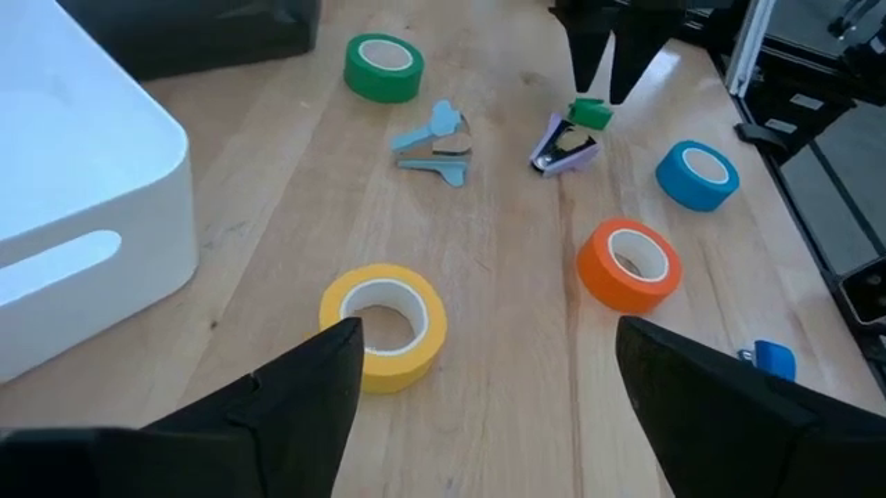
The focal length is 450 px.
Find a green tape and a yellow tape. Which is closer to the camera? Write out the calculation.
Green tape: pixel (382, 61), depth ≈ 35.2 cm
Yellow tape: pixel (389, 285), depth ≈ 23.1 cm
Depths: 23.1 < 35.2
Answer: yellow tape
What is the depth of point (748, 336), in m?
0.302
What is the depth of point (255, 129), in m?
0.306
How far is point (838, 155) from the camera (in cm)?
236.7
